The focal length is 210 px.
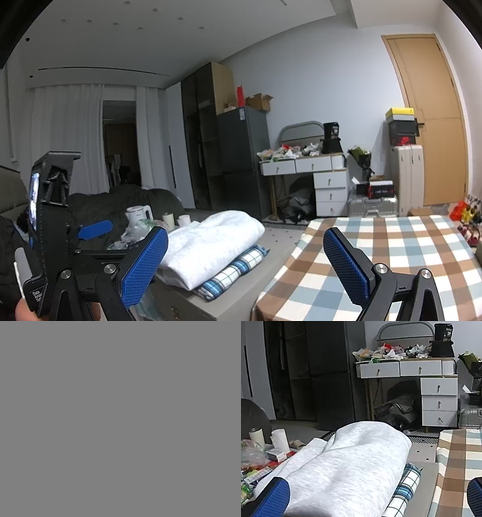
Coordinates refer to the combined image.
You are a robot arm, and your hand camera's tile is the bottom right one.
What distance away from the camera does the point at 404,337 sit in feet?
6.08

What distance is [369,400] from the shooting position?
194.2cm

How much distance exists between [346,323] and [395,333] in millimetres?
498

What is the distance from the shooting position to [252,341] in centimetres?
208.6

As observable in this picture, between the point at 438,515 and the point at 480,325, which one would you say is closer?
the point at 438,515

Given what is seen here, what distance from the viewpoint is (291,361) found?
2017mm

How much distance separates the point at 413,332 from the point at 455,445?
151.0 centimetres

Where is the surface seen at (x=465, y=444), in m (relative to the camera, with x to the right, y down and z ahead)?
(0.336, 0.084, 0.615)

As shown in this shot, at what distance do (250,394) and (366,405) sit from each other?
1458 mm

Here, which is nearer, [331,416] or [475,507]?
[475,507]

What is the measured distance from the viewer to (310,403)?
6.722 feet

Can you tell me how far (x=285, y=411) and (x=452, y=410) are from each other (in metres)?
1.72

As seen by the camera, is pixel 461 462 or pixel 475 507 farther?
pixel 461 462

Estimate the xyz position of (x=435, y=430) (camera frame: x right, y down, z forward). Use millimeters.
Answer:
(622, 95, 1680)

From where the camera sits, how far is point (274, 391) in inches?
86.64

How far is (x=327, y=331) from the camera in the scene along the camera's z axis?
171.9cm

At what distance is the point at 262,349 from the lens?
2.06 m
